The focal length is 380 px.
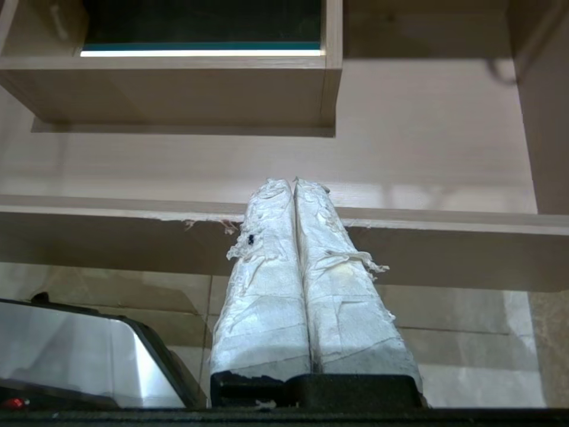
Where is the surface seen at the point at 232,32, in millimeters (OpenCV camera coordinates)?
(-84, -287, 603)

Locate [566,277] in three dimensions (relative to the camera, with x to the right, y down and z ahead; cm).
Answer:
(25.1, 5.7, 35.5)

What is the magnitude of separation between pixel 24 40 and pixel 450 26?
0.570 m

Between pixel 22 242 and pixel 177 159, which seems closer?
pixel 22 242

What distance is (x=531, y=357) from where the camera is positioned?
0.636 meters

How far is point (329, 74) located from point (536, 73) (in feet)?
0.882

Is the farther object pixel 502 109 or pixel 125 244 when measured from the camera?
pixel 502 109

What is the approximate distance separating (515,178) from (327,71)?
0.876 ft

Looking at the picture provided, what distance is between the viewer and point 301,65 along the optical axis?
40.1 cm

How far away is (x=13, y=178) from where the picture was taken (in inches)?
19.40

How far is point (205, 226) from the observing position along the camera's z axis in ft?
0.907

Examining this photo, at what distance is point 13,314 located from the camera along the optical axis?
44.6cm

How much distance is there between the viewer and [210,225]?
27.8 cm

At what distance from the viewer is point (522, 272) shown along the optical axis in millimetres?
347

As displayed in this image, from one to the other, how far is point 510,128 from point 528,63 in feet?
0.278

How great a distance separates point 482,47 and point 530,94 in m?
0.101

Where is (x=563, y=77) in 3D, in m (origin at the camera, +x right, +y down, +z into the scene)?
(0.303, -0.147, 0.434)

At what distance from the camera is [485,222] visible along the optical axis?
25.9cm

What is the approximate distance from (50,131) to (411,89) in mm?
500

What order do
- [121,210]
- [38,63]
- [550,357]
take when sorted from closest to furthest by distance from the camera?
[121,210] < [38,63] < [550,357]

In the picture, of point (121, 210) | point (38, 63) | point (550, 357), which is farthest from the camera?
point (550, 357)

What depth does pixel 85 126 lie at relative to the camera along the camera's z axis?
51.5cm

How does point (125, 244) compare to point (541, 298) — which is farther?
point (541, 298)
